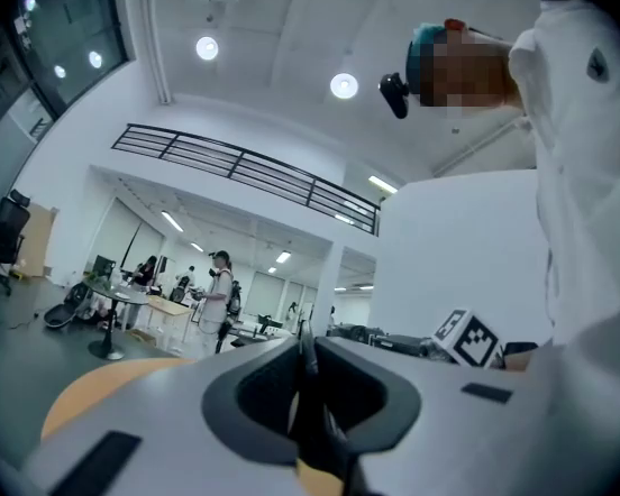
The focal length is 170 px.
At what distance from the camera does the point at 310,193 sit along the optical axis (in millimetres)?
3127

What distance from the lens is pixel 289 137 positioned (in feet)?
11.433

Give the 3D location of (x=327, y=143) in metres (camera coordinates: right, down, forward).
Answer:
(0.425, -2.532, 3.703)

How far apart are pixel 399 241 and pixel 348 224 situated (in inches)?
36.84

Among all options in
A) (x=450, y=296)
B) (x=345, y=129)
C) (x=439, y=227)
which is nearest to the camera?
(x=450, y=296)

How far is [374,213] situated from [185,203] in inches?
160.90

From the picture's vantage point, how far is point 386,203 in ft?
10.852

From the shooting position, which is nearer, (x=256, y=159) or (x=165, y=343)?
(x=165, y=343)

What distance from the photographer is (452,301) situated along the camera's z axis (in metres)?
1.490

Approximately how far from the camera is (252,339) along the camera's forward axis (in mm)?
2123

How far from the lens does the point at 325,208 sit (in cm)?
325.7

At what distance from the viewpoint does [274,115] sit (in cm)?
322.8

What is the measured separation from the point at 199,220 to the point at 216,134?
205.1 cm

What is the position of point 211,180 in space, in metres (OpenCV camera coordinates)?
(-1.600, -1.126, 2.434)

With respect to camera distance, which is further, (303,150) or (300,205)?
(303,150)

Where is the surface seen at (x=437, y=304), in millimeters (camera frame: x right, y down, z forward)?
(1487, 650, 1644)

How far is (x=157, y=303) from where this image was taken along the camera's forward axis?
7.524 ft

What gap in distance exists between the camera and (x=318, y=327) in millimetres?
2407

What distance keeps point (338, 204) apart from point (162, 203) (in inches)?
165.18

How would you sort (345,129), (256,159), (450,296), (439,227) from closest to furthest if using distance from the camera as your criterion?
(450,296) < (439,227) < (256,159) < (345,129)

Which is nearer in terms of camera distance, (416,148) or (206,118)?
(206,118)

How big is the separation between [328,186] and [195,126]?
3.225 meters

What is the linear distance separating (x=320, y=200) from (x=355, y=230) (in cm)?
89.9
